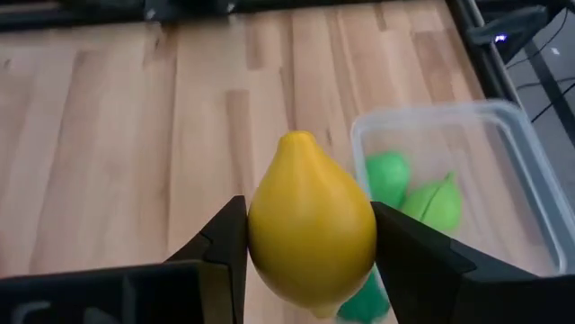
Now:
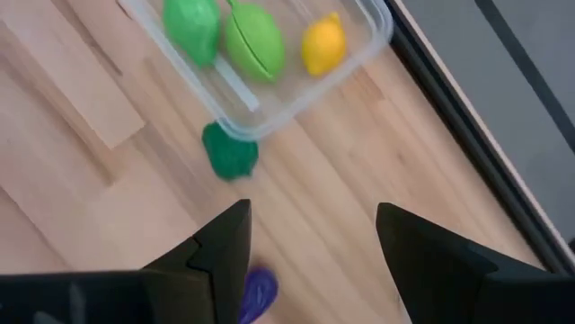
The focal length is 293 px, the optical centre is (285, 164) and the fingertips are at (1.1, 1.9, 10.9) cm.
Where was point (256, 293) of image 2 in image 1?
out of view
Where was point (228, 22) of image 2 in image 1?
[418, 192]
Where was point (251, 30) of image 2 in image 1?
[434, 211]
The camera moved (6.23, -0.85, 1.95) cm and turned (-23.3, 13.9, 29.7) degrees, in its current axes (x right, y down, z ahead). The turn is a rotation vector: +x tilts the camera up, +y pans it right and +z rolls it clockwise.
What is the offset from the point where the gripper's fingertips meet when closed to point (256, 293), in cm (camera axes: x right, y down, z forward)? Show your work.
In image 1: out of view, so can't triangulate
Depth ≈ 26.5 cm
Right of the camera = (x - centre x) · depth / focal length = (256 - 285) · 26.5 / 293 = -2.6 cm
Down from the camera = (y - centre y) · depth / focal length = (293 - 164) · 26.5 / 293 = 11.7 cm
From the fingertips = (right, down, depth) - fingertips = (-2.6, 11.7, 26.5) - (1.1, 1.9, 10.9) = (-3.7, 9.8, 15.6) cm
Between the fingers? no
